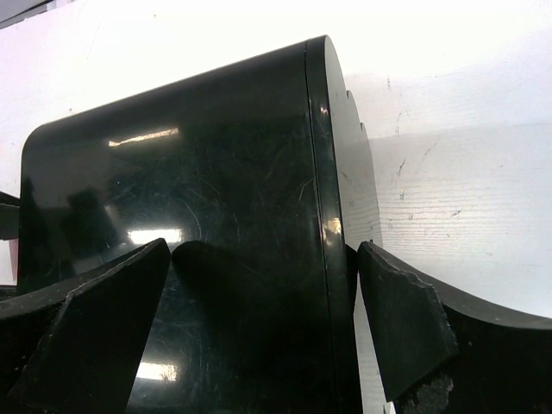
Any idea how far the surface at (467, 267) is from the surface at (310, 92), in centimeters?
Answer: approximately 21.6 cm
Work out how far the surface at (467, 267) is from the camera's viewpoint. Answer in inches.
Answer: approximately 10.7 in
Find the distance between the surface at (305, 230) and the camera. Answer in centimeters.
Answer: approximately 13.2 cm
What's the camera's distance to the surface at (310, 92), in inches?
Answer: approximately 5.4 in
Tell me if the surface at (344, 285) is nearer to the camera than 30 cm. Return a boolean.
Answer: true
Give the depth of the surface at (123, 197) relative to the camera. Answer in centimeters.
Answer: approximately 16.8 cm
